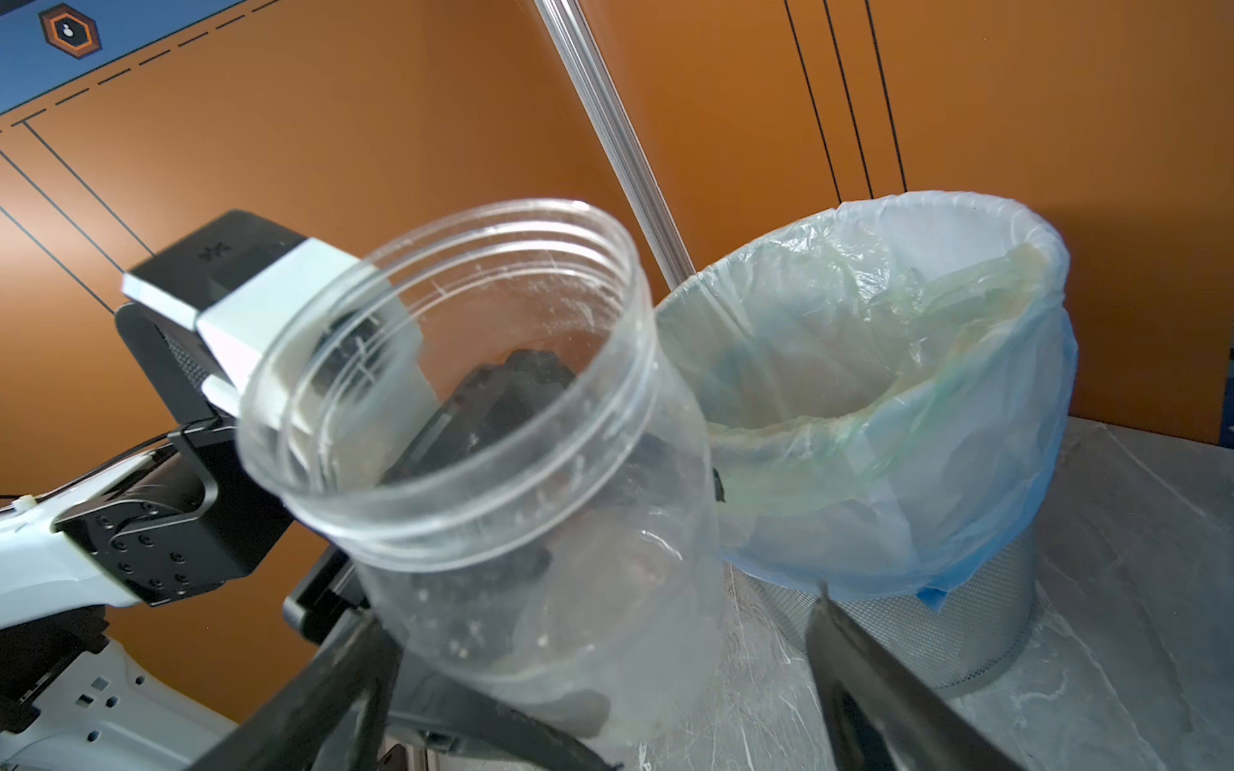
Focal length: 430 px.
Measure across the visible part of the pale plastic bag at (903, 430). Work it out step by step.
Actual span ≈ 26.3 cm
Edges: (838, 208), (951, 590)
Apparent span = √((951 − 838)² + (590 − 208)²) = 398 px
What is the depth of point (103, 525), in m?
0.184
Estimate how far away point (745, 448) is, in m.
0.203
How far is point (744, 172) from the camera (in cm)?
59.3
